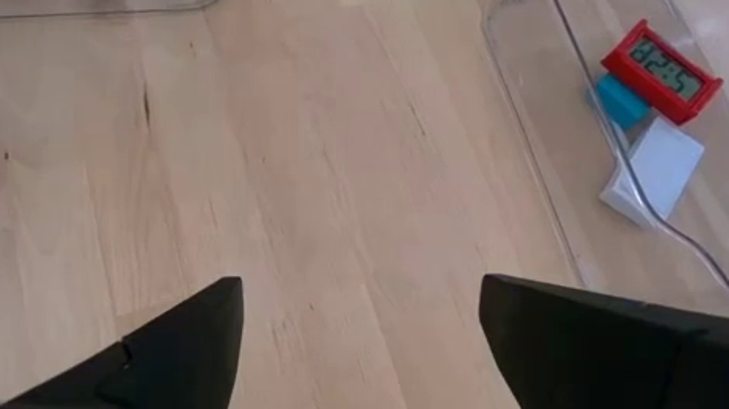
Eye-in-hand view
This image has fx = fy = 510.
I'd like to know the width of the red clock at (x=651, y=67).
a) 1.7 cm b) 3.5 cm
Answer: b
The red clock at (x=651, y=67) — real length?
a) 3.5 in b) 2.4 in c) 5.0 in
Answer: b
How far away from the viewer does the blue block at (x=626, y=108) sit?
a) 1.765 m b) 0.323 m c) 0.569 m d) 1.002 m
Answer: b
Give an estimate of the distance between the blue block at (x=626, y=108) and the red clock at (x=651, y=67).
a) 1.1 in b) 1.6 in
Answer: a
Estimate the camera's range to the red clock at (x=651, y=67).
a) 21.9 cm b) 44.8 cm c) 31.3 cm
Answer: c
